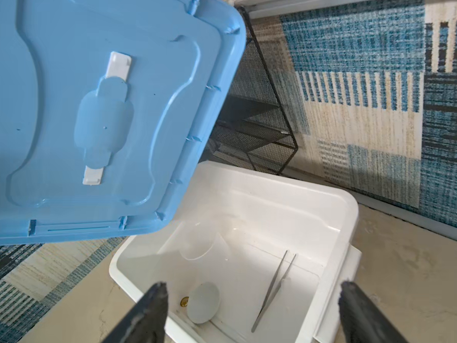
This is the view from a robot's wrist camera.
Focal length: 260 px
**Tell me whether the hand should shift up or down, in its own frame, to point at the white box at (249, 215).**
It's down in the gripper's frame.

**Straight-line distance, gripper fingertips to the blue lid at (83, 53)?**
That's about 0.257 m.

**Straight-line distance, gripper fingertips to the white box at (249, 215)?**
That's about 0.423 m.

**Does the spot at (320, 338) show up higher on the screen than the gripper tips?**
No.

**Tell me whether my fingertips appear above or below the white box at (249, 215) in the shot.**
In the shot, the fingertips are below the white box at (249, 215).

